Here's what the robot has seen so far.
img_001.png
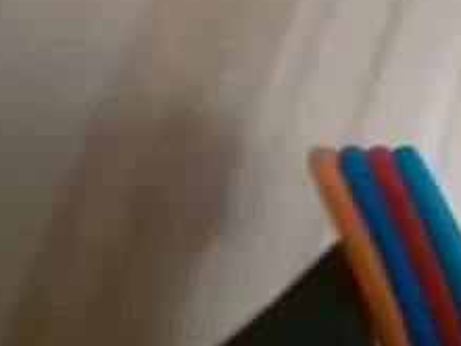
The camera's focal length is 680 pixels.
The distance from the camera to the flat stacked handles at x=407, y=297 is 8.1 cm.
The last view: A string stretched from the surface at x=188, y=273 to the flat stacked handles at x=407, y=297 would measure 3.2 cm.
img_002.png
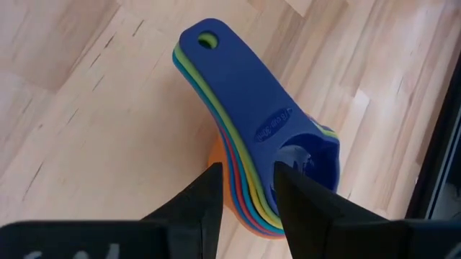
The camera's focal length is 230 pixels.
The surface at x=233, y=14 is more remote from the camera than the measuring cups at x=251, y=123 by 6.9 cm.
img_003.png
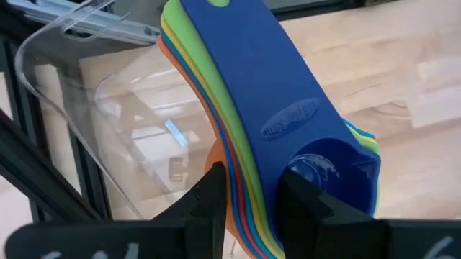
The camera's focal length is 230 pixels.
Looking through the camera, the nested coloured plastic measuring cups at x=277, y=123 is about 9.2 cm away.
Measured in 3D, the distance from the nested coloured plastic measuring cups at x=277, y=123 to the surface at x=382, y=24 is 36.4 cm.
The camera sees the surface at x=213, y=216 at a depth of 6.1 cm.
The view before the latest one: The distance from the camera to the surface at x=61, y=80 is 14.6 cm.
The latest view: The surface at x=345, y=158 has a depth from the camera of 10.6 cm.
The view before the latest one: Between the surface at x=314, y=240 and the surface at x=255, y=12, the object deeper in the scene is the surface at x=255, y=12.
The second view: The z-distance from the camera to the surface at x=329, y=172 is 14.8 cm.
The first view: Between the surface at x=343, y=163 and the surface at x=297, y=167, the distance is 2.1 cm.
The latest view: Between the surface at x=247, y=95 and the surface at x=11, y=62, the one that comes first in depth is the surface at x=247, y=95.
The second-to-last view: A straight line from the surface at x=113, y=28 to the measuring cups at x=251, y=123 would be 11.5 cm long.
